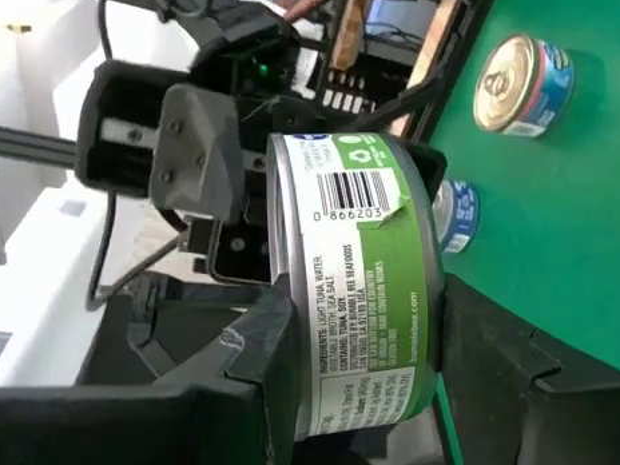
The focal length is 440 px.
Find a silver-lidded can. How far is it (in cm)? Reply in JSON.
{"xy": [353, 241], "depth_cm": 9.4}
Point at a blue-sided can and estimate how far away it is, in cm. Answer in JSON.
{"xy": [525, 84], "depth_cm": 34.8}
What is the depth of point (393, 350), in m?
0.09
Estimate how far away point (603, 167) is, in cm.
30.9
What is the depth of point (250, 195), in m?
0.24
